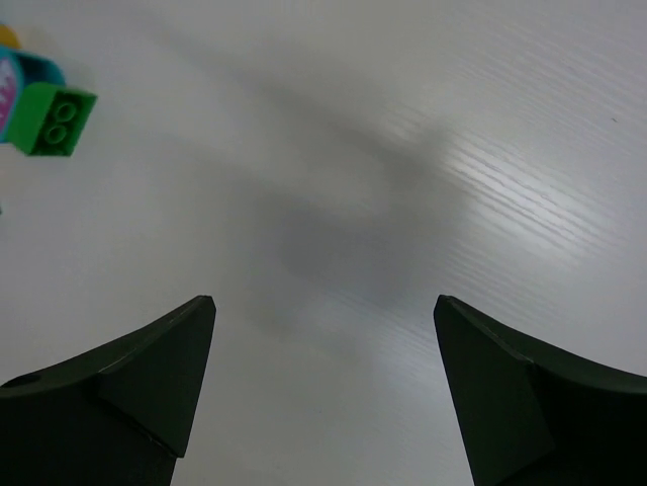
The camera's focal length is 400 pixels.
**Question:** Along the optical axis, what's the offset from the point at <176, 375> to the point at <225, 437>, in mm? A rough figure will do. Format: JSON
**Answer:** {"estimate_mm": 176}

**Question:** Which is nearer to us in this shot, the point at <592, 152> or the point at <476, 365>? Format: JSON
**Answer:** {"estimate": "point at <476, 365>"}

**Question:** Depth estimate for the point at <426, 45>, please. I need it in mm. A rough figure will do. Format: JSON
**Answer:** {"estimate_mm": 207}

